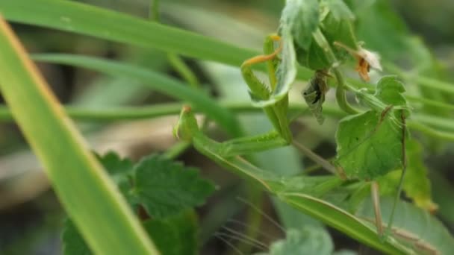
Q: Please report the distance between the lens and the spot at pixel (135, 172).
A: ~22.6 cm
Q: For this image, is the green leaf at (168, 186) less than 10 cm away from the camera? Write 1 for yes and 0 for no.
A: 0
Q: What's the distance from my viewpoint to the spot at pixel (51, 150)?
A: ~17.1 cm
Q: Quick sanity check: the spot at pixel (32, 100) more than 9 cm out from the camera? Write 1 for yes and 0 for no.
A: 1
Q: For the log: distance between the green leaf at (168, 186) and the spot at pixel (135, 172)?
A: ~0.8 cm
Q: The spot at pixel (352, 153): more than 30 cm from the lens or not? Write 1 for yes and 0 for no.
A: 0
